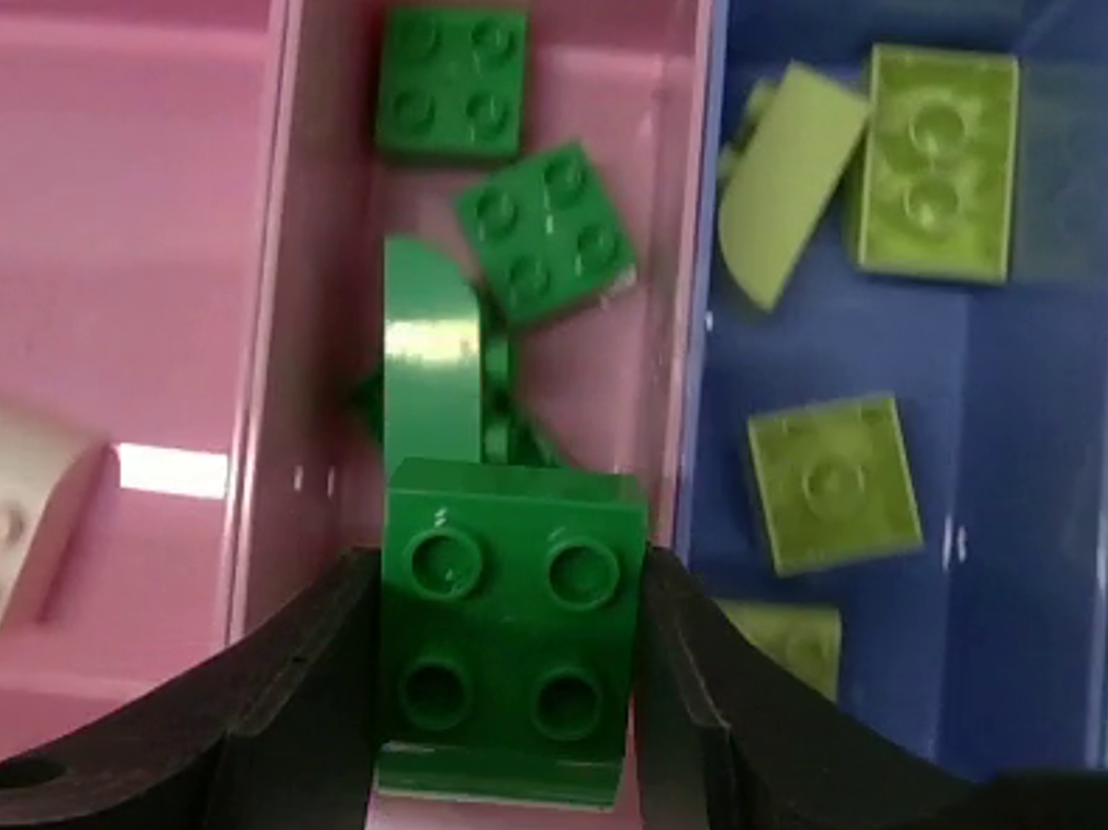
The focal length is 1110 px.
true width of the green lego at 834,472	3 centimetres.
